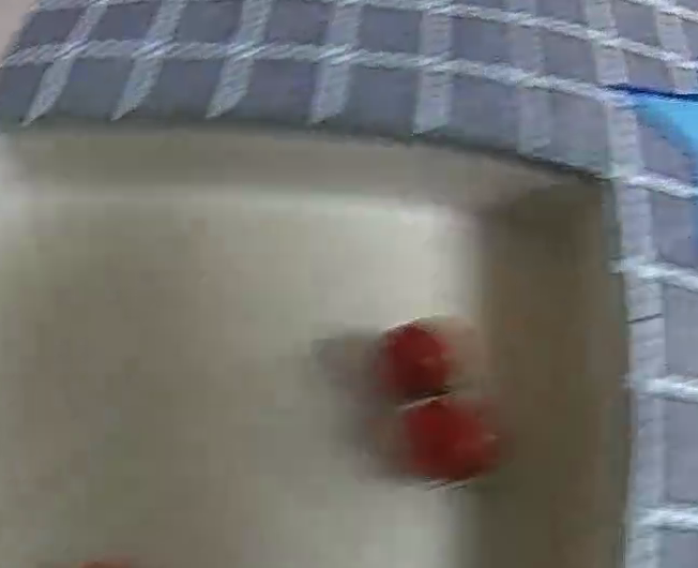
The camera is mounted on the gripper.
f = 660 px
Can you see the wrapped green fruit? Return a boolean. False
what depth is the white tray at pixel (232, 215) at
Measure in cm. 22.0 cm.
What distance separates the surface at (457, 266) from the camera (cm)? 21.4 cm.
